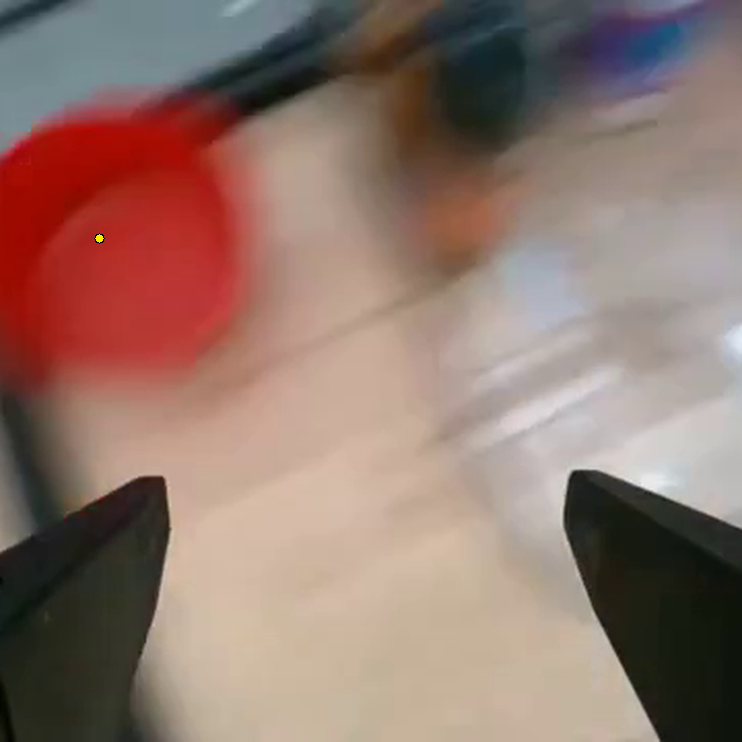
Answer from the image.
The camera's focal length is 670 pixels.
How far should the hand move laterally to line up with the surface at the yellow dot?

left: 10.3 cm

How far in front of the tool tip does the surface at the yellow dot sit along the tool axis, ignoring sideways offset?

about 21.3 cm

